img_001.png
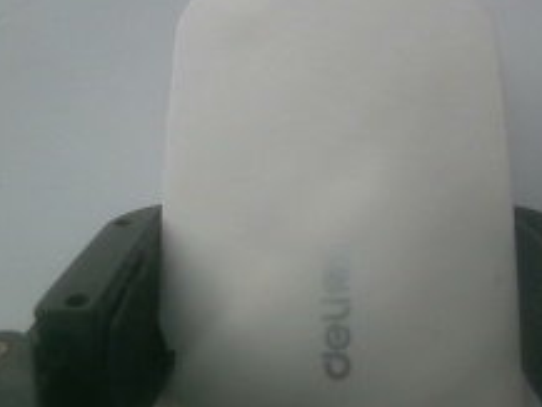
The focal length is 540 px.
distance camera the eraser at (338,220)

92 mm

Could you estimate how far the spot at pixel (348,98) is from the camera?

97 mm

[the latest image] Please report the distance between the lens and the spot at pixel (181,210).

95 mm

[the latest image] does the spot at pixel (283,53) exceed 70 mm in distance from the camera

yes

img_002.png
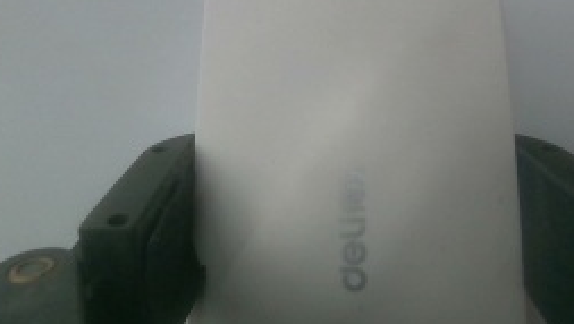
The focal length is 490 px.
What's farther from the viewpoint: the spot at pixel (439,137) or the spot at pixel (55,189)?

the spot at pixel (55,189)

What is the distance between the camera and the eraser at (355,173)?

91 mm

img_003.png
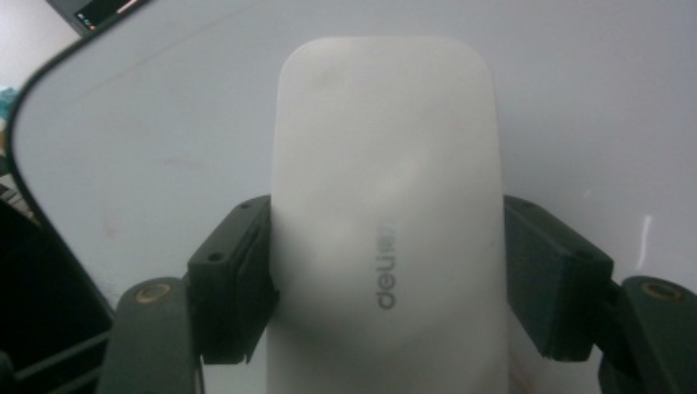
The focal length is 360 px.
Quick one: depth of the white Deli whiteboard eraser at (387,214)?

91 mm

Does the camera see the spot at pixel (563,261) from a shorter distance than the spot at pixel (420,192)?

yes

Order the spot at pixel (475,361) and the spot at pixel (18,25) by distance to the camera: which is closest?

the spot at pixel (475,361)

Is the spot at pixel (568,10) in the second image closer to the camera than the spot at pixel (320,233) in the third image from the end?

no

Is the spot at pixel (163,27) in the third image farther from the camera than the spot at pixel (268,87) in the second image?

yes

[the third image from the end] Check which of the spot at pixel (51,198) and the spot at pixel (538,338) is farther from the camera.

the spot at pixel (51,198)

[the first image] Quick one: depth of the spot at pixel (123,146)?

128 mm

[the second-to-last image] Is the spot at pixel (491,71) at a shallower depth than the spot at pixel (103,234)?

no

